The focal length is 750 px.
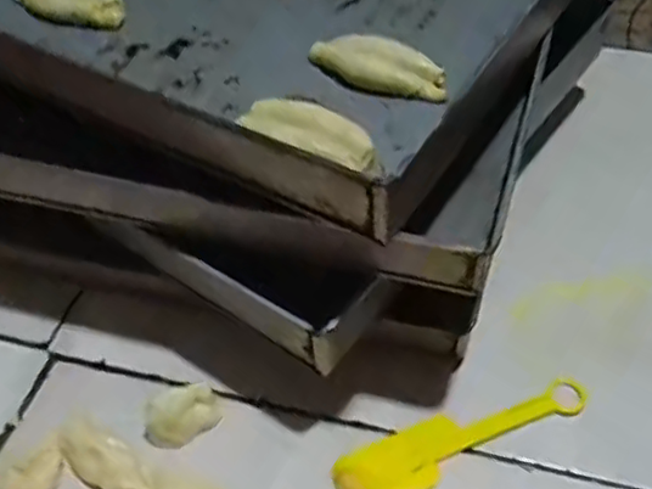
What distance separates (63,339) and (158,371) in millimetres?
90

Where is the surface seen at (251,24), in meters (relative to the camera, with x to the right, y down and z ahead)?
(-0.059, -0.174, 0.603)

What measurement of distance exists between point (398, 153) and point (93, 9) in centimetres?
28.6

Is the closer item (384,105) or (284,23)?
(384,105)

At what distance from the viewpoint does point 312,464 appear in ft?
1.74

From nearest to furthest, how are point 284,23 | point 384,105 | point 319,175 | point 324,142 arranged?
point 319,175 < point 324,142 < point 384,105 < point 284,23

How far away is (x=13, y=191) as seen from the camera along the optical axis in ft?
1.84

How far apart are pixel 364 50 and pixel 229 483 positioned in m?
0.32

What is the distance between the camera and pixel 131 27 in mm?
610

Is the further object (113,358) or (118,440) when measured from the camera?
(113,358)

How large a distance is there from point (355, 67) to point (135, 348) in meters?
0.28

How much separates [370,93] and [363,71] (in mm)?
16

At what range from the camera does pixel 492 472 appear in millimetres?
513

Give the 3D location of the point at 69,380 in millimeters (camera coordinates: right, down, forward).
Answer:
(-201, 107, 596)

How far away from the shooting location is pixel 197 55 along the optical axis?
0.58 metres

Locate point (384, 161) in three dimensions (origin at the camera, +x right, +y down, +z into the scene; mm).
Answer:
(39, -55, 497)

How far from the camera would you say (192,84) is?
1.847 ft

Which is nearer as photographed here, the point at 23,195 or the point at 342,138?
the point at 342,138

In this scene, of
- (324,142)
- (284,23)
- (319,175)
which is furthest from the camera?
(284,23)

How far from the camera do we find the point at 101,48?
0.60 meters

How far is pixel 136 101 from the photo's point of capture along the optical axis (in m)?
0.48

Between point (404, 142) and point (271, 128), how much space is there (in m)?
0.09

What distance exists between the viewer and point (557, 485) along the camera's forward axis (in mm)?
505
